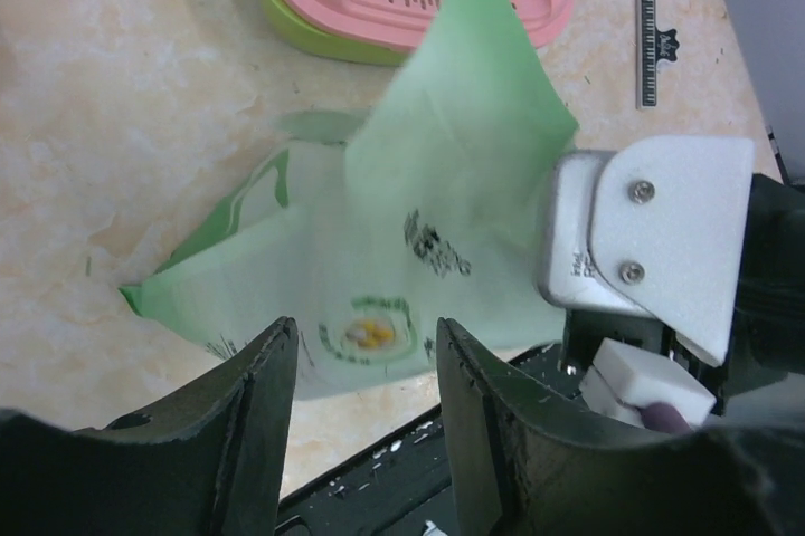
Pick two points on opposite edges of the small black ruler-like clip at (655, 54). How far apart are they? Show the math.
Actual size ≈ 4.4 cm
Endpoints: (637, 54), (675, 54)
Size in the image = 675 − 637 = 38 px
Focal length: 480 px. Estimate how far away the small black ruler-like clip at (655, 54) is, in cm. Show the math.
Depth = focal length × actual size / size in the image = 480 × 4.4 / 38 = 55.6 cm
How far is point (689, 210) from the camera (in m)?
0.11
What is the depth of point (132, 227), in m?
0.36
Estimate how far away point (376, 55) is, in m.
0.40
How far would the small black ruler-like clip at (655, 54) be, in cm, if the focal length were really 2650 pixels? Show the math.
Depth = focal length × actual size / size in the image = 2650 × 4.4 / 38 = 306.8 cm
